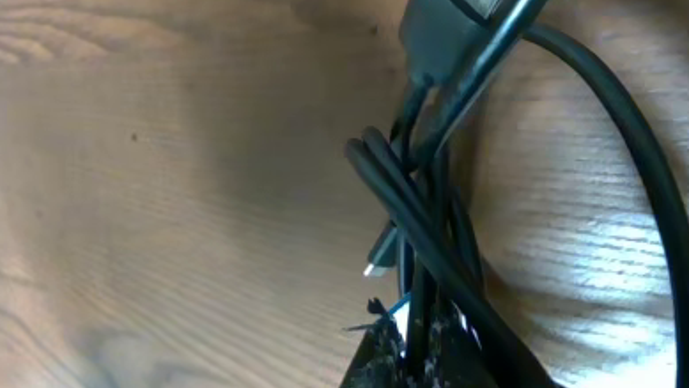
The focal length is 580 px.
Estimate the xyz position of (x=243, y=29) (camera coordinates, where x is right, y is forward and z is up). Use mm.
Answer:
(-44, 253, 72)

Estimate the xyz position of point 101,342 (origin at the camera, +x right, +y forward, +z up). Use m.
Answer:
(-0.173, 0.437, -0.107)

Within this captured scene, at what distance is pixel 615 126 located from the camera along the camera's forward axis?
0.498 ft

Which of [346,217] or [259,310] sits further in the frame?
[259,310]

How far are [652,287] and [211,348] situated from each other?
9.60 inches

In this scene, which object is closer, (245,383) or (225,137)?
(225,137)

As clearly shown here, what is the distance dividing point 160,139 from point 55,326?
0.26 meters

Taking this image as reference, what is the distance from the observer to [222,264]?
0.30 meters

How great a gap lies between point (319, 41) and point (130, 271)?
229 millimetres

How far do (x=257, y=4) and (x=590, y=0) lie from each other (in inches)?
5.63

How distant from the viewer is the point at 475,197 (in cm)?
18.9

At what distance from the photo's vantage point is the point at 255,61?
252 mm

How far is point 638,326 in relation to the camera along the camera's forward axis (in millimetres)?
160

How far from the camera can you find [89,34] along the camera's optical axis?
35.4 centimetres

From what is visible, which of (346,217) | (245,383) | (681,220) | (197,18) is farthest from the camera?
(245,383)

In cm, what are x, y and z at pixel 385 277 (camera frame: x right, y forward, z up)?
(1.7, 22.6, -3.2)

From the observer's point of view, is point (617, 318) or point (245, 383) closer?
point (617, 318)

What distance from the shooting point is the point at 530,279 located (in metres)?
0.18

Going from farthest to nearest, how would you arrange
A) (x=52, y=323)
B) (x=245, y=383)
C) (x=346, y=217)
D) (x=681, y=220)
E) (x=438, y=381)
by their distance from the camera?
1. (x=52, y=323)
2. (x=245, y=383)
3. (x=346, y=217)
4. (x=681, y=220)
5. (x=438, y=381)

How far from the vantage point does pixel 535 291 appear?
181 mm

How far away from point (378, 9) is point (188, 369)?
25.0 centimetres

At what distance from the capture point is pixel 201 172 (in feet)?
0.99

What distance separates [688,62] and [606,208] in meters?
0.04
